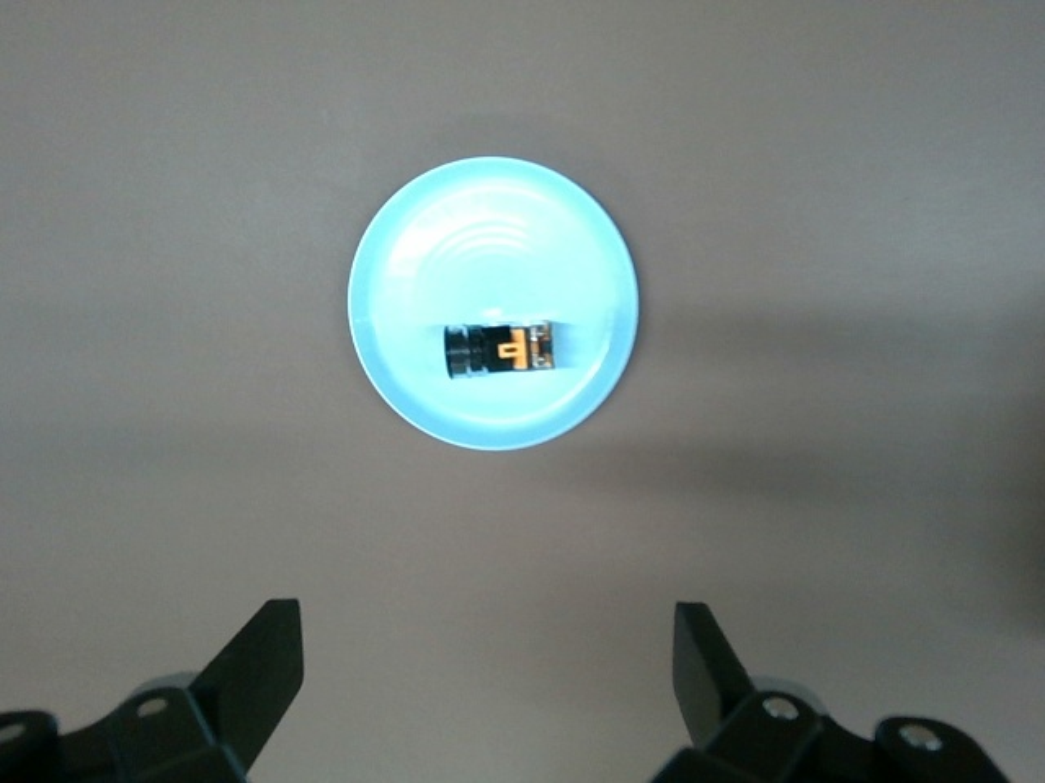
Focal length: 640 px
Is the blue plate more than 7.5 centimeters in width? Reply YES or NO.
YES
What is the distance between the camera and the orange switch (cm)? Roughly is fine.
Depth: 39 centimeters.
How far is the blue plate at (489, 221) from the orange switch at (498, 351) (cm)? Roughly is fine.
About 8 centimeters.
